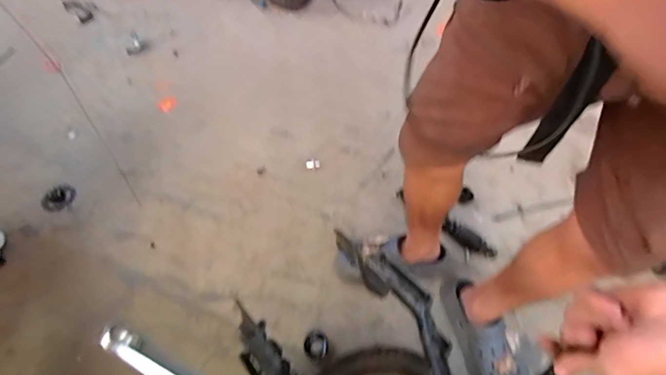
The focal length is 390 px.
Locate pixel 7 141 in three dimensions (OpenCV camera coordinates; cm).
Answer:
(-100.1, -14.2, 119.7)

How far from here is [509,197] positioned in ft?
3.54

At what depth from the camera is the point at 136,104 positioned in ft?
4.35

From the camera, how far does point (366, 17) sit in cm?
161.1

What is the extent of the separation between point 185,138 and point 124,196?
26.6cm

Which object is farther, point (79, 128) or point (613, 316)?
point (79, 128)

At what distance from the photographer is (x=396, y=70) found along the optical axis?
1.42 meters

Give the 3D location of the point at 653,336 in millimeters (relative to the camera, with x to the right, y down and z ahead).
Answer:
(241, 112, 293)

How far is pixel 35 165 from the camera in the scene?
1.14m

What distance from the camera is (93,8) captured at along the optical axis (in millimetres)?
1729

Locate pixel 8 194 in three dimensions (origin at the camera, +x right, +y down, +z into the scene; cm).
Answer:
(-88.8, 1.9, 106.5)

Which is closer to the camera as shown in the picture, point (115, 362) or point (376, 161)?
point (115, 362)

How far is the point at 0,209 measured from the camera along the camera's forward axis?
1040 mm

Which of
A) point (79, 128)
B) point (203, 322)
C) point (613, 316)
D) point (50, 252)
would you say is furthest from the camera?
point (79, 128)

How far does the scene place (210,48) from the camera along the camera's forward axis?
152.8cm

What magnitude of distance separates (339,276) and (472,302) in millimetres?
300

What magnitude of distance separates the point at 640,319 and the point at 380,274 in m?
0.32

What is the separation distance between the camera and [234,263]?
38.10 inches

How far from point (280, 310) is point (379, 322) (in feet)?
0.74

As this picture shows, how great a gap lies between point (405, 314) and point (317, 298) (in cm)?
20.1

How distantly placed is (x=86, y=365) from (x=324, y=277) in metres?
0.54

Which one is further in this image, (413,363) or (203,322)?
(203,322)

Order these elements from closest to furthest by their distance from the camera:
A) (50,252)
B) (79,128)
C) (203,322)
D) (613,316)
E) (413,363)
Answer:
(613,316), (413,363), (203,322), (50,252), (79,128)
